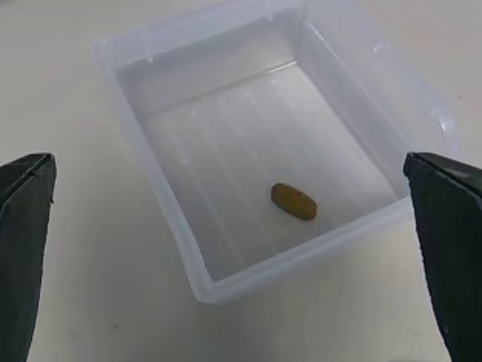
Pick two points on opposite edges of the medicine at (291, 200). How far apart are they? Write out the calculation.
Actual span ≈ 1.9 cm
Endpoints: (271, 190), (317, 213)
Apparent span = sqrt((317 - 271)^2 + (213 - 190)^2) = 51 px
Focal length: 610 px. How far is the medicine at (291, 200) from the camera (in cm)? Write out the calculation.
Distance from the camera = focal length * actual span / apparent span = 610 * 1.9 / 51 = 22.7 cm
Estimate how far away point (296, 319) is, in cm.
20.4
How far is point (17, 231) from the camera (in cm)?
10.3
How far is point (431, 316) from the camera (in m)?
0.201
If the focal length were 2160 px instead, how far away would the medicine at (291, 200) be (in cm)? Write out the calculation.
Distance from the camera = focal length * actual span / apparent span = 2160 * 1.9 / 51 = 80.5 cm
